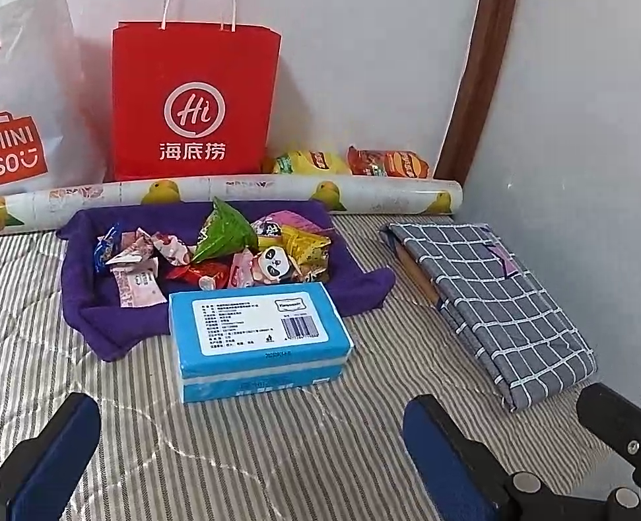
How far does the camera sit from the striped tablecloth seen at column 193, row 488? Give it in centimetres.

27.0

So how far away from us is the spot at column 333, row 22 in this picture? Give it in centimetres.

62.6

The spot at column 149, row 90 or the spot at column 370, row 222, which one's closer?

spot at column 149, row 90

